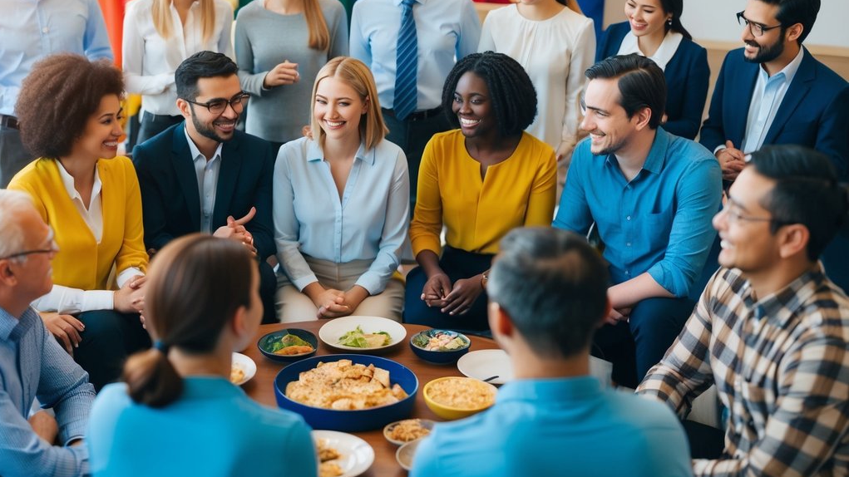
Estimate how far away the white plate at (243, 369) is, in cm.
248.2
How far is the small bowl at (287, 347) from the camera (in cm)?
263.7
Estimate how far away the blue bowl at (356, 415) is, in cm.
215.6
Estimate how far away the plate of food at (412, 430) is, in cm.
209.0
